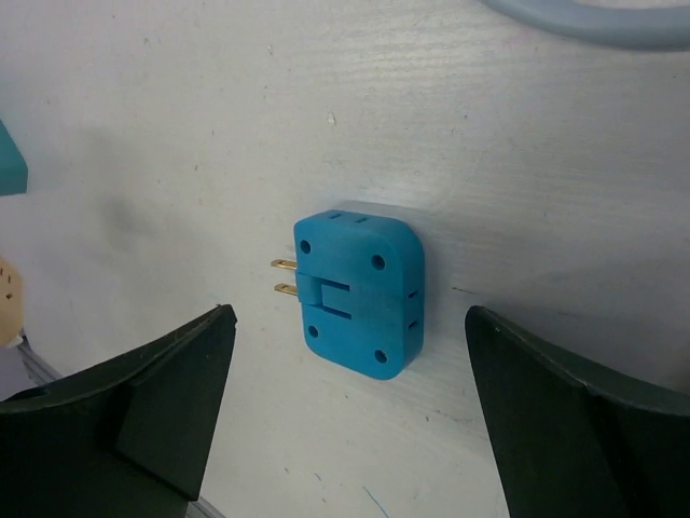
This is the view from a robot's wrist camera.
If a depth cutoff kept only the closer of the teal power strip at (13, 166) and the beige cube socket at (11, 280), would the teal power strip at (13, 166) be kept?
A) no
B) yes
A)
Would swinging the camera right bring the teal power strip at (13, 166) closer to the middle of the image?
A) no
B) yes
A)
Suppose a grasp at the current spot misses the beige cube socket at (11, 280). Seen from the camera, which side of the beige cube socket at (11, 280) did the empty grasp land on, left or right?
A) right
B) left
A)
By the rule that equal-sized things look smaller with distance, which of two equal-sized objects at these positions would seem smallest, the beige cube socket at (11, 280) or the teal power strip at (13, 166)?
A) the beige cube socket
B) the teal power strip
B)
